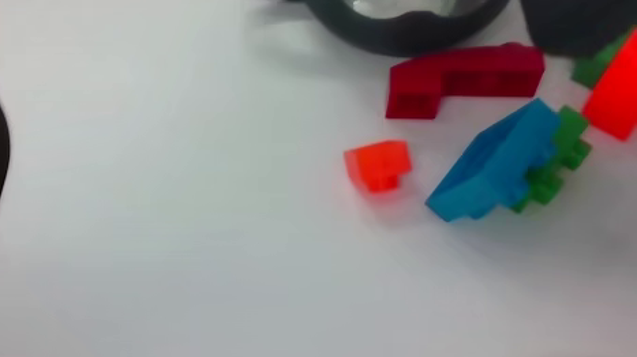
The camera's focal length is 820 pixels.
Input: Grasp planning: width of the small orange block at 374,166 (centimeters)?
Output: 1.8 centimeters
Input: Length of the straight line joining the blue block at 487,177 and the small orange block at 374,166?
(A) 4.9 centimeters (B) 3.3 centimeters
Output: (B)
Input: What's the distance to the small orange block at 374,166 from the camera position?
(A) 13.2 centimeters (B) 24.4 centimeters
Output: (B)
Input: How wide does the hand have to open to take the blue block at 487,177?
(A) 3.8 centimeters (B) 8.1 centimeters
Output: (A)
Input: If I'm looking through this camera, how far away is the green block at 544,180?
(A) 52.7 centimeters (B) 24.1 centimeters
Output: (B)
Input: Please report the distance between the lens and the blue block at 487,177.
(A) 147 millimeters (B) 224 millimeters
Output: (B)
